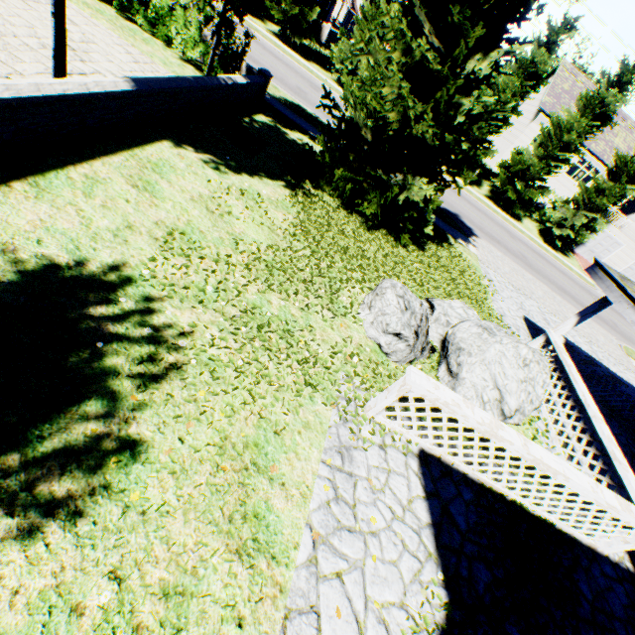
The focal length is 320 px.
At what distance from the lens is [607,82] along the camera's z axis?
21.6m

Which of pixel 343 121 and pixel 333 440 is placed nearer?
pixel 333 440

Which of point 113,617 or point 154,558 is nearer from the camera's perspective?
point 113,617

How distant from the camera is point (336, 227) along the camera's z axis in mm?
8422

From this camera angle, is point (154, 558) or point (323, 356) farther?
point (323, 356)

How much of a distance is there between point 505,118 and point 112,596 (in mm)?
31215

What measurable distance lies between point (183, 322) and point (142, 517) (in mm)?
2249

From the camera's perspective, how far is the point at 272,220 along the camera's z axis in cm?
709

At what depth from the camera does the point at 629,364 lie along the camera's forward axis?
15.6m

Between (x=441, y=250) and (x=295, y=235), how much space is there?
7019 mm

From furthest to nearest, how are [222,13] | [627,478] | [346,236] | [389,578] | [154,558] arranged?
1. [222,13]
2. [346,236]
3. [627,478]
4. [389,578]
5. [154,558]

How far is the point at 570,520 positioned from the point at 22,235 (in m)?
9.16

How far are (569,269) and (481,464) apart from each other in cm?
2698

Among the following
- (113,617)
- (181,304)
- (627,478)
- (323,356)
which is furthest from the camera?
(627,478)

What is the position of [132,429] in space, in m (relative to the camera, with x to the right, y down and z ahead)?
(-1.86, 1.12, 3.19)

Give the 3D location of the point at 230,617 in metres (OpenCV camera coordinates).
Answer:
(-0.73, 2.54, 2.68)

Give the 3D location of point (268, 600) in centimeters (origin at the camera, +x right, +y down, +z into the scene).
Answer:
(-45, 257, 288)

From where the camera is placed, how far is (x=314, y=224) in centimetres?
787

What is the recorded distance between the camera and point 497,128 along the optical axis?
79.4ft

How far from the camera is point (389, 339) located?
5.99 metres

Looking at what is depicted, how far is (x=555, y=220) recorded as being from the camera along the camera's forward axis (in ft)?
87.7

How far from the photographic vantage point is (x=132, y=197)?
5277 mm

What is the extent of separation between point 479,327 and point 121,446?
20.1ft
